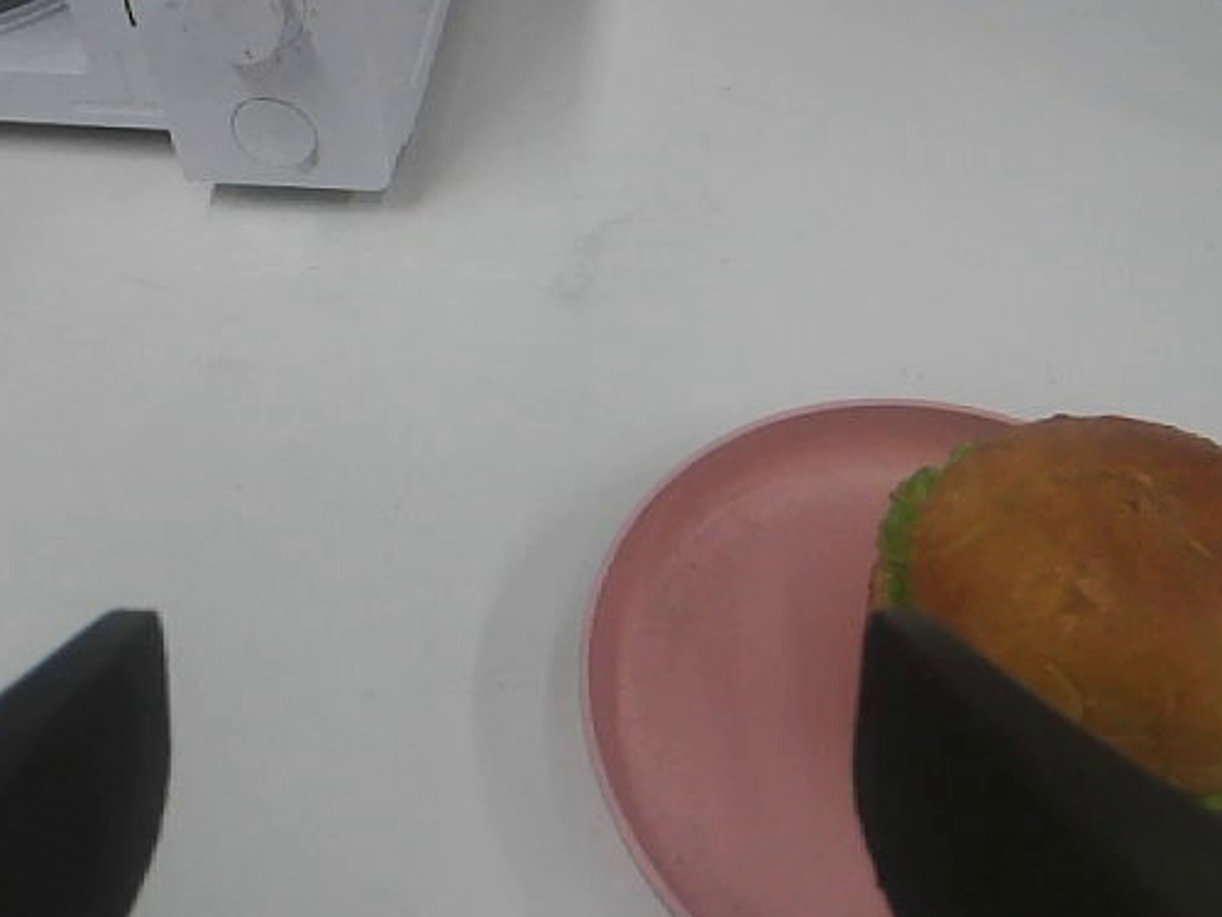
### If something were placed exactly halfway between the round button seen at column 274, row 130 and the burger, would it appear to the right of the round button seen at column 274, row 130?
yes

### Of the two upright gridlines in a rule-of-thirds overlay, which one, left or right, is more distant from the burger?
left

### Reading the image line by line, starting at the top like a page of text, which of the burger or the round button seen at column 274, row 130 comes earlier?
the round button

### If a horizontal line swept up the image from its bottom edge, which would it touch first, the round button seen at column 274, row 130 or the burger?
the burger

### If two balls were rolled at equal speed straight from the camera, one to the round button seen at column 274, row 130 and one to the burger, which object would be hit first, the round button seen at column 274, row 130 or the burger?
the burger

